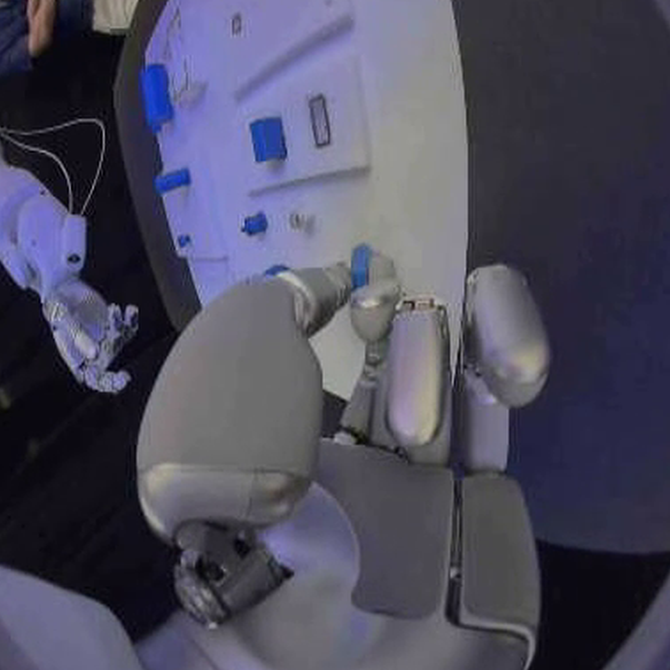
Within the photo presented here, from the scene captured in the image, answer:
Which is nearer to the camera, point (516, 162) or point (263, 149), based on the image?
point (516, 162)

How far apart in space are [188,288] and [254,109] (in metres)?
0.32

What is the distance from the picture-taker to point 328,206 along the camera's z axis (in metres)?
0.15

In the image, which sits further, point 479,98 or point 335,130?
point 335,130

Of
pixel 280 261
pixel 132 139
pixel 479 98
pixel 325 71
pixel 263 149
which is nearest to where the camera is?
pixel 479 98

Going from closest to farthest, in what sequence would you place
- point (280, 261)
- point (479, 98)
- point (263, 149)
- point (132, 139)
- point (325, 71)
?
point (479, 98)
point (325, 71)
point (263, 149)
point (280, 261)
point (132, 139)

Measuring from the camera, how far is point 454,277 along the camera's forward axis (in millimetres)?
119

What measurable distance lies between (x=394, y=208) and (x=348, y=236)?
1.42 inches

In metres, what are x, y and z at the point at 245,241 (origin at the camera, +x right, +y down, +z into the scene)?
(-0.087, -0.072, 0.216)

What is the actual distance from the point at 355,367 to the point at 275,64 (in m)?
0.19

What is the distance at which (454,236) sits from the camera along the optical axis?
110 millimetres

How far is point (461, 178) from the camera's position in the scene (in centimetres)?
9.5

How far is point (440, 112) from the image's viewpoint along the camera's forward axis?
8.5 centimetres

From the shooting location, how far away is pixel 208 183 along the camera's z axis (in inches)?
7.90

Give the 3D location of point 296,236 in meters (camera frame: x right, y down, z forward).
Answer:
(-0.029, -0.060, 0.174)

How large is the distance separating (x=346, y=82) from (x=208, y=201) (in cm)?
18.2

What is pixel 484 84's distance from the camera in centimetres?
6.9

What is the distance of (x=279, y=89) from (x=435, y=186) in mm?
110

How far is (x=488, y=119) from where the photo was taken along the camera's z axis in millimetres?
76

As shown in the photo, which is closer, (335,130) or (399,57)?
(399,57)

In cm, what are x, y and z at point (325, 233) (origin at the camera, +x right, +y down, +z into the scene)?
(-0.6, -5.6, 15.7)

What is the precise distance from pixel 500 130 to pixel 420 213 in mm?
53

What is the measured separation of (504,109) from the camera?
7.0 centimetres
